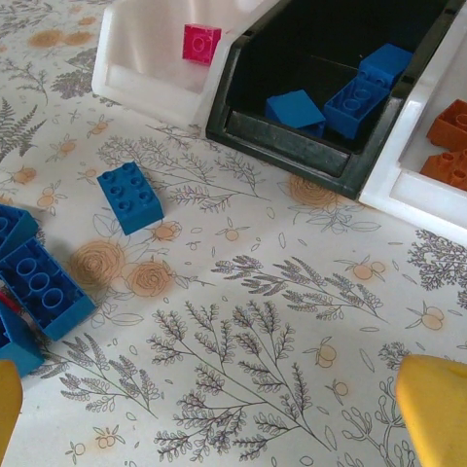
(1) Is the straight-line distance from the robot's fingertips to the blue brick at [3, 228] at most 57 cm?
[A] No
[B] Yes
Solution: B
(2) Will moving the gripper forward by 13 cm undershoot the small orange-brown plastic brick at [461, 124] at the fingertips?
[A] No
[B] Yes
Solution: B
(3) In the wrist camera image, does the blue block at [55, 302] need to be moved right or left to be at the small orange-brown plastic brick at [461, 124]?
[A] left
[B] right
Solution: B
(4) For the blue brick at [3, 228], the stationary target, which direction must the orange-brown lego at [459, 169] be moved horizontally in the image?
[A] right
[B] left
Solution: B
